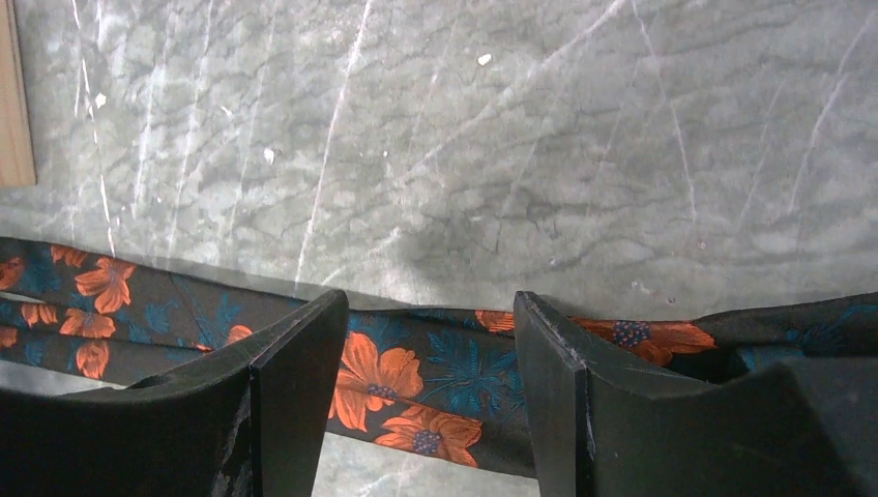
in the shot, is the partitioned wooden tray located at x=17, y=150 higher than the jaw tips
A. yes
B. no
A
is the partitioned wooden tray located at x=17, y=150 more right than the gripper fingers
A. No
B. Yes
A
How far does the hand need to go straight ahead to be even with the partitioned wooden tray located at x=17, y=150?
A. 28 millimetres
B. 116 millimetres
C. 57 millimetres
B
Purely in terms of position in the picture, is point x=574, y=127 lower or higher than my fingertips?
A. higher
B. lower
A
